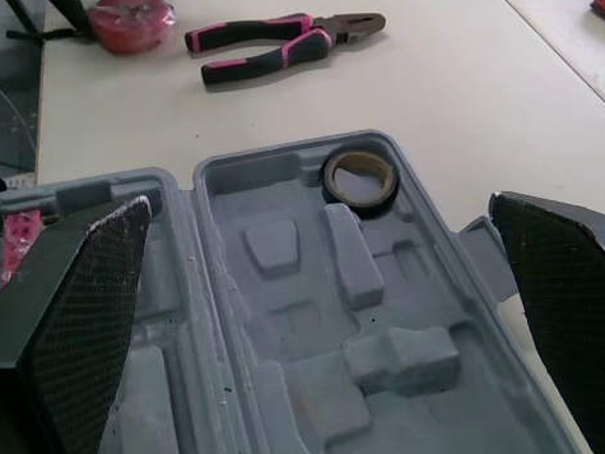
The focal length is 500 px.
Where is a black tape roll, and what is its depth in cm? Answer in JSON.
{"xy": [358, 162], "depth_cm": 29.3}
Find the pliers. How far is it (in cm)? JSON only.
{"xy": [312, 36], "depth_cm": 36.2}
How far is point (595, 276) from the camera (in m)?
0.069
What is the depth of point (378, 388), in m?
0.215
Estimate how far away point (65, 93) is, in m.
0.337
